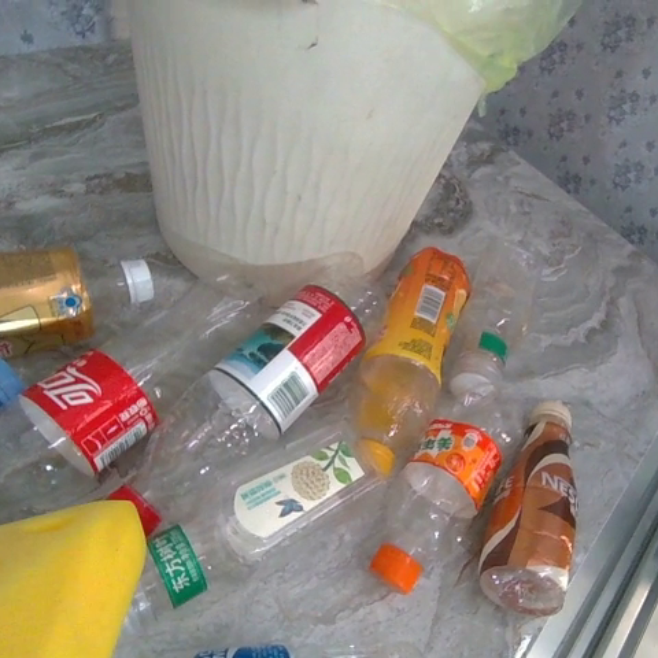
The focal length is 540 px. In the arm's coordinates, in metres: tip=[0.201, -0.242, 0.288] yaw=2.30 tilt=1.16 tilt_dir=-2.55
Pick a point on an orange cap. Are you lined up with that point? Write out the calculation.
Orange cap: at (392, 565)
Going straight down, the gripper lands: below the image
Gap right in the image: about 0.067 m
Gap up in the image: about 0.066 m
Image right, in the arm's axes = (cos(yaw), sin(yaw)) = (cos(2.30), sin(2.30)) = (-0.666, 0.746)
Image up, in the arm's axes = (-sin(yaw), cos(yaw)) = (-0.746, -0.666)
Move = gap right * image right + gap up * image up = 0.067 * (-0.666, 0.746) + 0.066 * (-0.746, -0.666) = (-0.094, 0.006) m
Target = tip + move = (0.201, -0.242) + (-0.094, 0.006) = (0.107, -0.236) m
Length of the move = sqrt((-0.094)^2 + 0.006^2) = 0.094 m
Lined up (within 0.02 m)? 0.094 >= 0.02, so no
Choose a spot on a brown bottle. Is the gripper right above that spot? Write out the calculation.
Brown bottle: at (529, 533)
Going straight down, the gripper lands: below the image
Gap right in the image: about 0.148 m
Gap up in the image: about 0.083 m
Image right, in the arm's axes = (cos(yaw), sin(yaw)) = (cos(2.30), sin(2.30)) = (-0.666, 0.746)
Image up, in the arm's axes = (-sin(yaw), cos(yaw)) = (-0.746, -0.666)
Move = gap right * image right + gap up * image up = 0.148 * (-0.666, 0.746) + 0.083 * (-0.746, -0.666) = (-0.160, 0.055) m
Target = tip + move = (0.201, -0.242) + (-0.160, 0.055) = (0.041, -0.187) m
Length of the move = sqrt((-0.160)^2 + 0.055^2) = 0.169 m
Lined up (within 0.02 m)? 0.169 >= 0.02, so no
